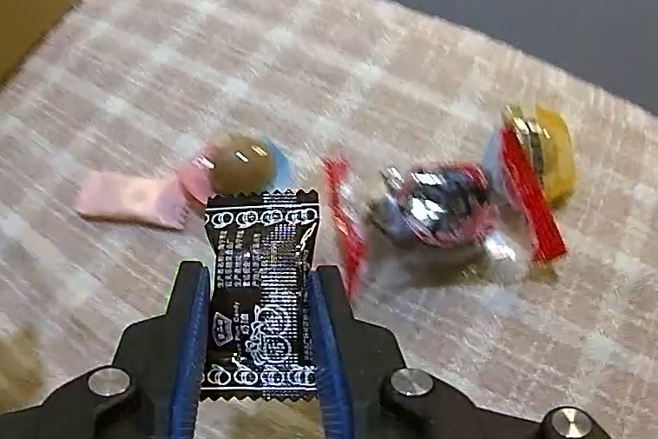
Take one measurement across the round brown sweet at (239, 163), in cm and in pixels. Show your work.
Actual size: about 2.6 cm
Edges: (211, 165), (275, 162)
Size in the image = sqrt((275 - 211)^2 + (165 - 162)^2) = 64 px
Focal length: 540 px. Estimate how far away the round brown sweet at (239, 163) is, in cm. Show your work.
Depth = focal length * actual size / size in the image = 540 * 2.6 / 64 = 21.9 cm
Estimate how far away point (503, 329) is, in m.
0.182
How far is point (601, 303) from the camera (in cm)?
17.9
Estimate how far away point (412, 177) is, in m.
0.192
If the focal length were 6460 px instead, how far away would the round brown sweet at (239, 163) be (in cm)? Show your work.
Depth = focal length * actual size / size in the image = 6460 * 2.6 / 64 = 262.4 cm
